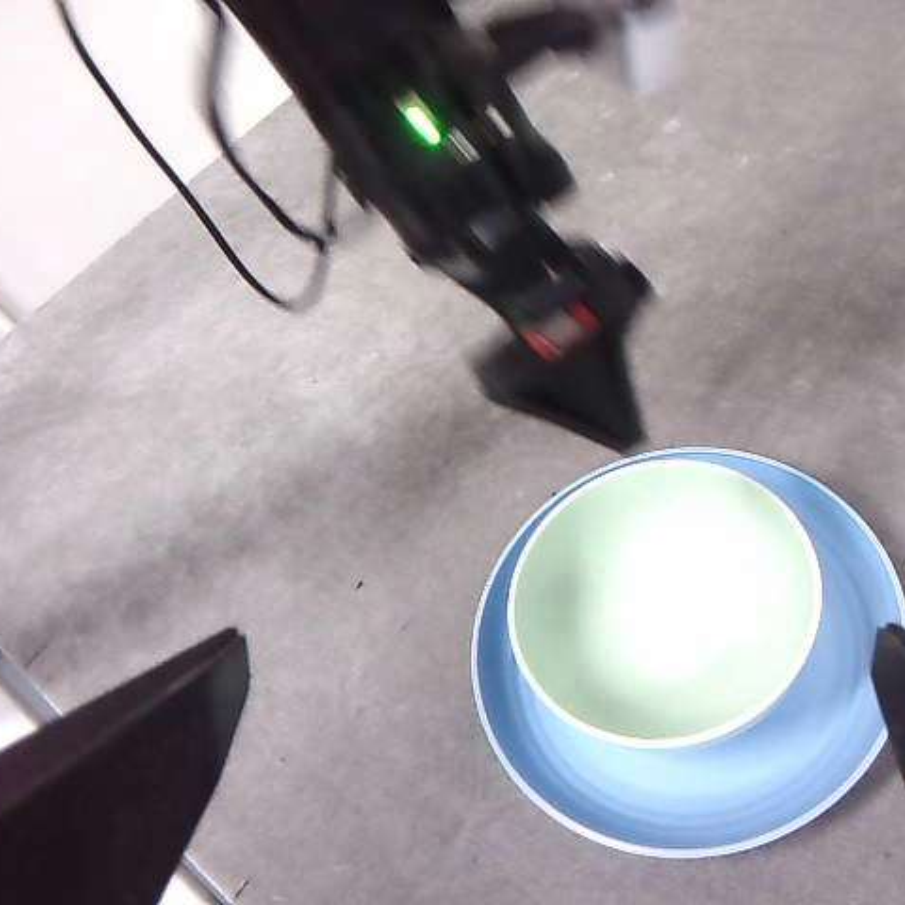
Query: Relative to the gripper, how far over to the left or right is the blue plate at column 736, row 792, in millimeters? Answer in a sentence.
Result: The arm's lateral step to align the jaws with the blue plate at column 736, row 792 is 74 mm right.
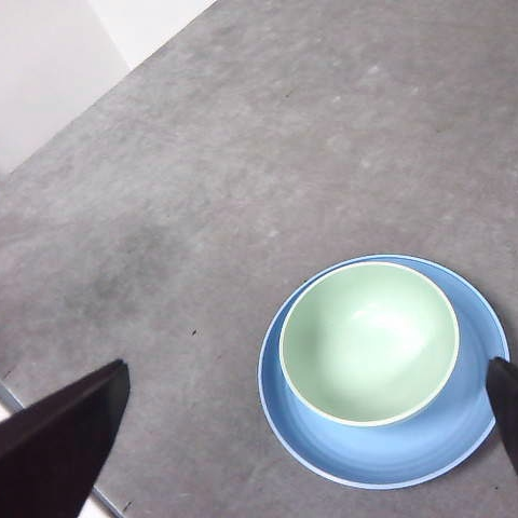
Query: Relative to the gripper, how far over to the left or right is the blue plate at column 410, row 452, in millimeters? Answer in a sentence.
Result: The arm's lateral step to align the jaws with the blue plate at column 410, row 452 is 76 mm right.
